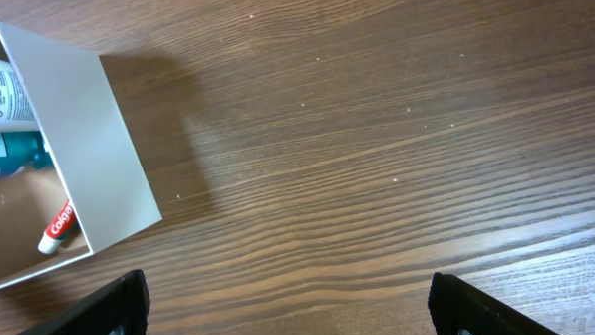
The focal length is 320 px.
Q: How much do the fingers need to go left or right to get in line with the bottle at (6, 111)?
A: 21.5cm to the left
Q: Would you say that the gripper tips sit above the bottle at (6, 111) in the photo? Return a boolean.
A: false
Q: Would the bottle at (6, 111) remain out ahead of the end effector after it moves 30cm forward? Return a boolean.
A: false
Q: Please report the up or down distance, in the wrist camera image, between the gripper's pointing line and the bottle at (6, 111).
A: 1.2cm up
